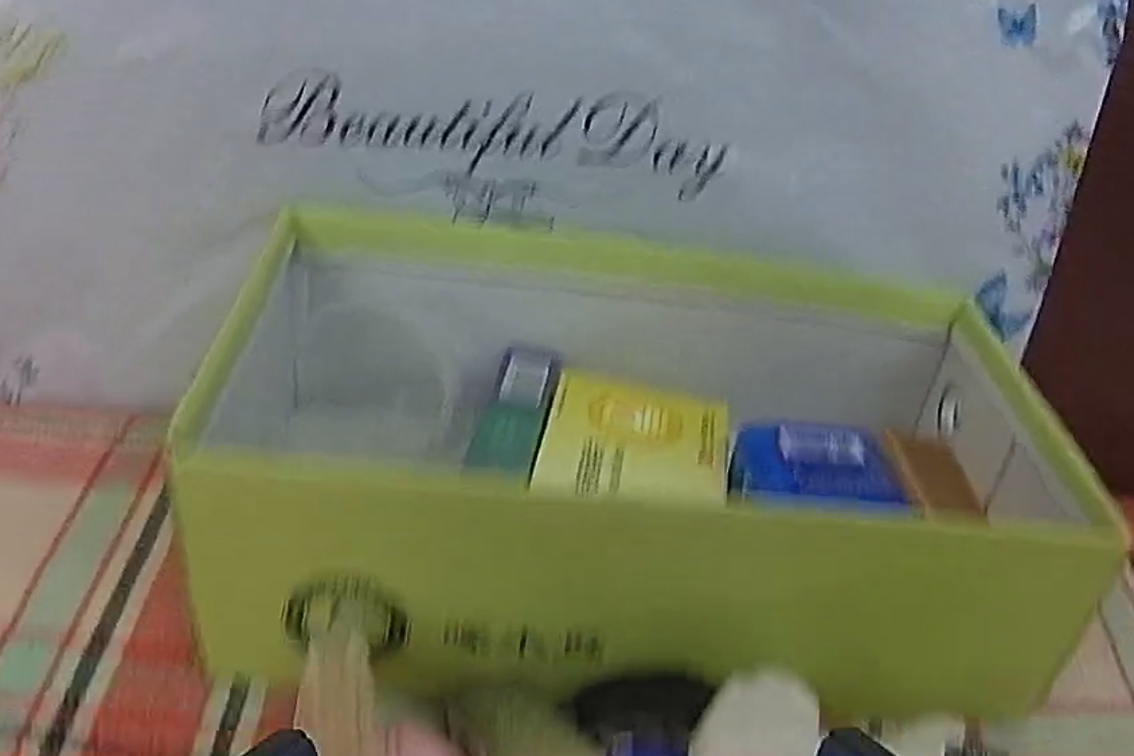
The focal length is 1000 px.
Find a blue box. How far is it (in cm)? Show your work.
Location: (817, 463)
Edges: (729, 458), (898, 471)
Apparent span = √((898 − 729)² + (471 − 458)²) = 169 px
Physical span ≈ 6.0 cm
Distance = focal length × physical span ÷ apparent span = 1000 × 6.0 ÷ 169 = 35.5 cm
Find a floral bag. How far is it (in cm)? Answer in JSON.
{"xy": [501, 129], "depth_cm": 35.0}
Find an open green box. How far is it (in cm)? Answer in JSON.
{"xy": [649, 592], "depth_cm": 27.1}
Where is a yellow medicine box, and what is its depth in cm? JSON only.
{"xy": [630, 438], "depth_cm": 35.7}
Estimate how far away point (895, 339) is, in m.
0.401
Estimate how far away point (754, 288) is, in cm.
38.6
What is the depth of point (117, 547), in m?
0.332
